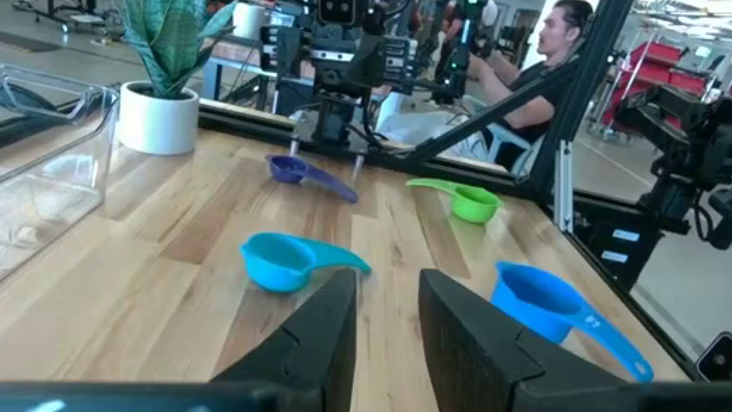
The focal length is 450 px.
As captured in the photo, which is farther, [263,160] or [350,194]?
[263,160]

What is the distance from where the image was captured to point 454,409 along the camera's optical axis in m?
0.08

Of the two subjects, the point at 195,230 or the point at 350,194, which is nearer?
the point at 195,230

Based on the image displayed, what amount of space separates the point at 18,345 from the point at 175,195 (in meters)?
0.25

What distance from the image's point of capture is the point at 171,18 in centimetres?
52.5

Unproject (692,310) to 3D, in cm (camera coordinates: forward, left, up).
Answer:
(256.8, -182.7, -58.5)

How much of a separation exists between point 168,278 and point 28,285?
9.6 cm

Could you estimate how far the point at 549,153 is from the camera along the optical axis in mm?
744

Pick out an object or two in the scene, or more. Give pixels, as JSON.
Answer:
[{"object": "table", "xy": [412, 293]}]

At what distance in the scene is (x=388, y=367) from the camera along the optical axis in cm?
33.1

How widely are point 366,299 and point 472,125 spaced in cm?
43.7

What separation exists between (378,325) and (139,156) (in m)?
0.39

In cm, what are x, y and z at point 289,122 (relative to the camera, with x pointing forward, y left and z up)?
(80.6, 13.8, 14.8)

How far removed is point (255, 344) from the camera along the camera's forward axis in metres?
0.32

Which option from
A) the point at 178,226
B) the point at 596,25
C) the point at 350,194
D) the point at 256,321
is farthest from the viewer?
the point at 596,25

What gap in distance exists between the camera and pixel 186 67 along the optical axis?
578 mm

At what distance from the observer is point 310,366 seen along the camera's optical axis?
0.06m

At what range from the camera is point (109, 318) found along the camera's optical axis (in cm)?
30.8
